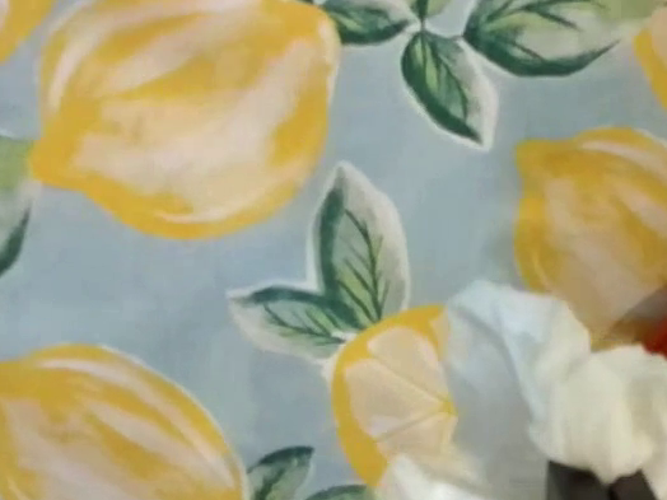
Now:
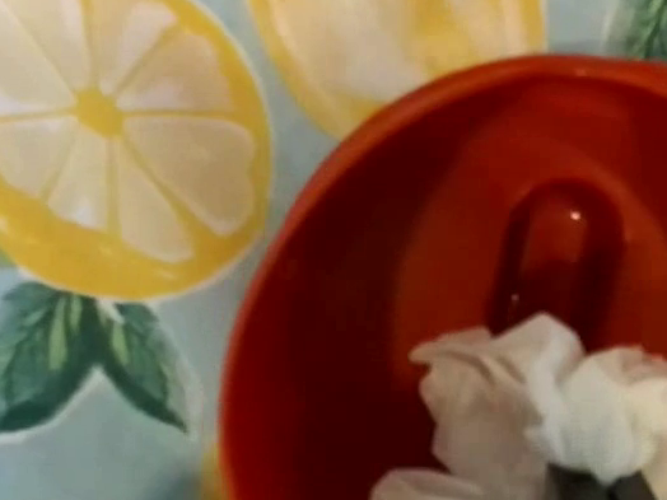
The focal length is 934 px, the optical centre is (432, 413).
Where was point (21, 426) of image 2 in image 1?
out of view
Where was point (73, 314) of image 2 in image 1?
out of view
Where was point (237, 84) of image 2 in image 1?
hidden
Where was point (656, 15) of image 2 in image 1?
out of view
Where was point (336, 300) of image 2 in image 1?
hidden
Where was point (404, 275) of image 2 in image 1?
out of view
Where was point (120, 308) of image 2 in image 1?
out of view
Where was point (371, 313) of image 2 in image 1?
out of view
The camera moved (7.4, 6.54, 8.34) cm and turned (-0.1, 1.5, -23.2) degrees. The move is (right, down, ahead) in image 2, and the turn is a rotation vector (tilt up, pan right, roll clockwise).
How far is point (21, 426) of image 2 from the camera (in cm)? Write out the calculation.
In image 1: out of view, so can't triangulate
Estimated depth ≈ 23.3 cm
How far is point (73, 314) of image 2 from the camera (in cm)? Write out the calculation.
In image 1: out of view, so can't triangulate
Estimated depth ≈ 22.4 cm
